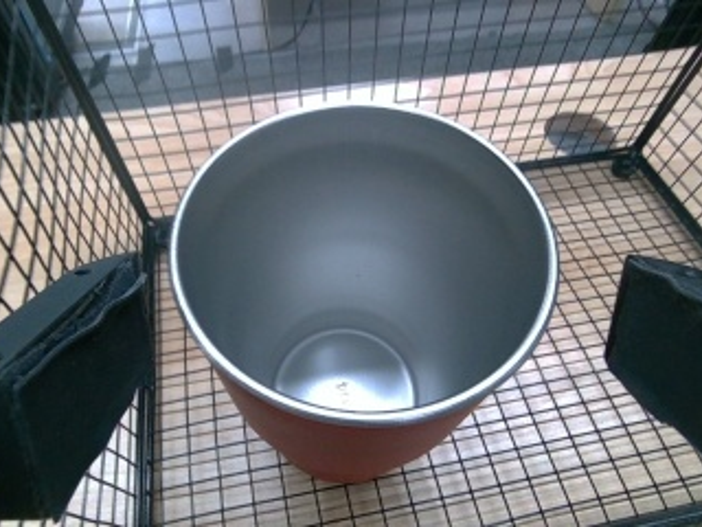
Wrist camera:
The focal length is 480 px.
How far is the steel cup at (365, 273) away from the spot at pixel (580, 411)? Reply in plain English.
The spot at pixel (580, 411) lies at a distance from the steel cup at (365, 273) of about 0.133 m.
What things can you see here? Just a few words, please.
A metal-lined cup, wire mesh basket, gripper fingers
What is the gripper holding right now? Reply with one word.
Nothing
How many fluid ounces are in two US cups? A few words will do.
16 fluid ounces
Tell me if the spot at pixel (648, 253) is nearer to the camera than 0.47 m.
yep
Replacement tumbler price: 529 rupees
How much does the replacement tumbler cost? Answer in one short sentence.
The replacement tumbler costs 529 rupees.
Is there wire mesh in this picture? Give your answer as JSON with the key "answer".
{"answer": "yes"}
